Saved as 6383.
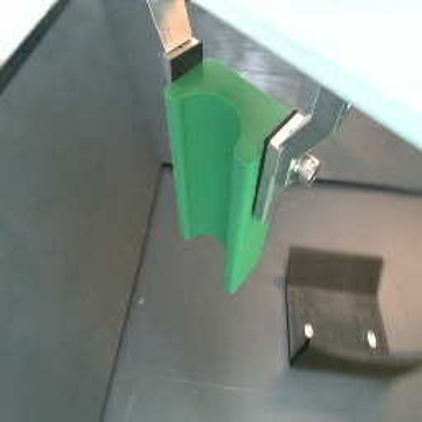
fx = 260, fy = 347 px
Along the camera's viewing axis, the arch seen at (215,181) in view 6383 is 17 cm out.
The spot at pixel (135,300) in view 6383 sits 35 cm from the camera.
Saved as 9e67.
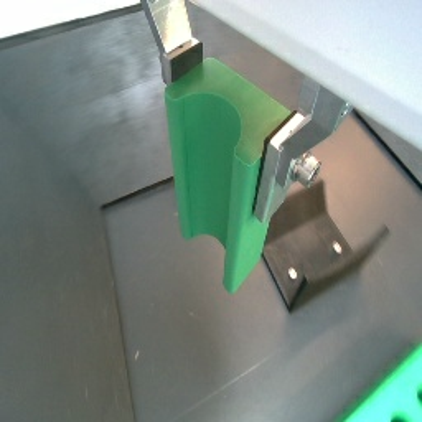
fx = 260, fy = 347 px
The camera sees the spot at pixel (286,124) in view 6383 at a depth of 11 cm.
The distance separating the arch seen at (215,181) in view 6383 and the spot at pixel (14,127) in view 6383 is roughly 24 cm.
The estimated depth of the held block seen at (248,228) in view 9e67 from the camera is 15 cm.
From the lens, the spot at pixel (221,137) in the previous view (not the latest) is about 15 cm away.
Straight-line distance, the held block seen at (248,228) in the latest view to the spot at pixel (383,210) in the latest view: 36 cm.
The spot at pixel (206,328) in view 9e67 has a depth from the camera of 33 cm.
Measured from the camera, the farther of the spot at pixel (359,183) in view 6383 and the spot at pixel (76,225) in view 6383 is the spot at pixel (359,183) in view 6383.
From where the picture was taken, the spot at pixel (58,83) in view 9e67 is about 38 cm away.
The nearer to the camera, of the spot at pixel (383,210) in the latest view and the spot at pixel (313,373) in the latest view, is the spot at pixel (313,373) in the latest view.
